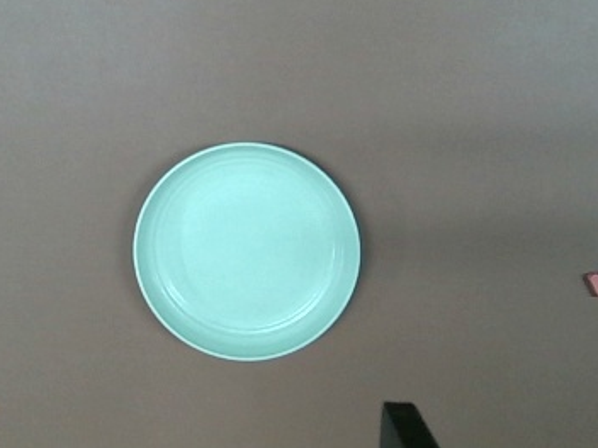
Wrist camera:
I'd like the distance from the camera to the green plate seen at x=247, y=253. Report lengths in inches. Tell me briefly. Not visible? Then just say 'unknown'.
About 23.8 inches from the camera.
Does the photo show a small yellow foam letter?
No
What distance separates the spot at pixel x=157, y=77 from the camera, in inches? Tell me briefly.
Somewhere near 22.3 inches.
